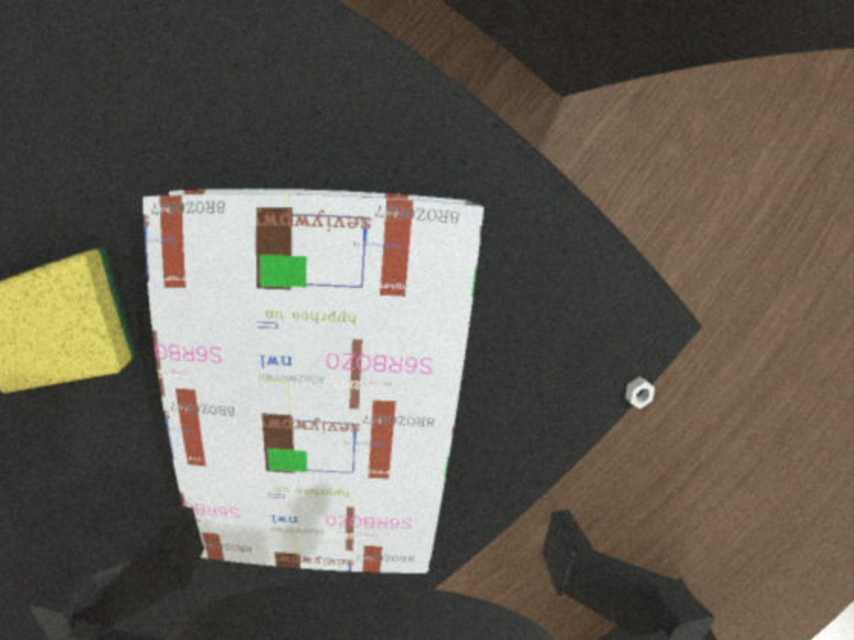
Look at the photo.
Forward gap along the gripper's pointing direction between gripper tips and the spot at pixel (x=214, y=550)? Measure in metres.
0.118 m forward.

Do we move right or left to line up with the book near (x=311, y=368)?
Pretty sure it's left.

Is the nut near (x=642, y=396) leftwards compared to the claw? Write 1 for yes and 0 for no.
0

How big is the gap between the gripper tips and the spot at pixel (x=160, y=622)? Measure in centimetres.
The fingertips are 37.7 cm from the spot at pixel (x=160, y=622).

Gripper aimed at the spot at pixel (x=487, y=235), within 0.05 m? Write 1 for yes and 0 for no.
0

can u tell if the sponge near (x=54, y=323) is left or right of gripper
For the sponge near (x=54, y=323), it's left.

